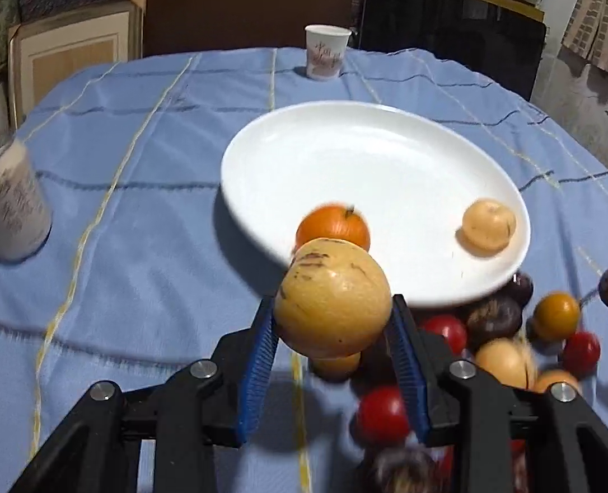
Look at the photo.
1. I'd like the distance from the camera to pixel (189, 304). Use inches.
8.1 in
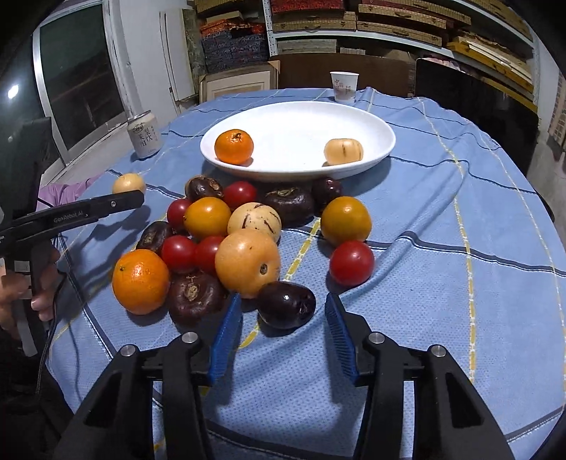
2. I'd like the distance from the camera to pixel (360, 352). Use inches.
2.7 in
